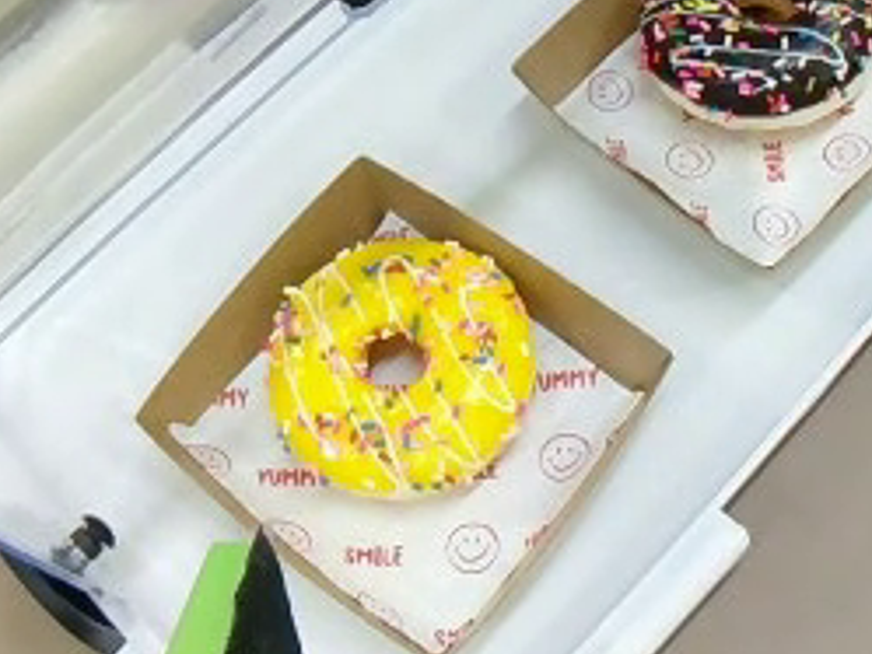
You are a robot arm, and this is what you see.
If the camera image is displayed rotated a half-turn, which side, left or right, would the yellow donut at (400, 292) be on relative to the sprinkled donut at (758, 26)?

Right.

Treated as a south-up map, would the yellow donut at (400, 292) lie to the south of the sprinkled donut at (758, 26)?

No.

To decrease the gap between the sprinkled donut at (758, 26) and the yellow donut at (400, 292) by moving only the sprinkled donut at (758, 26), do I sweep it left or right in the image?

Left.

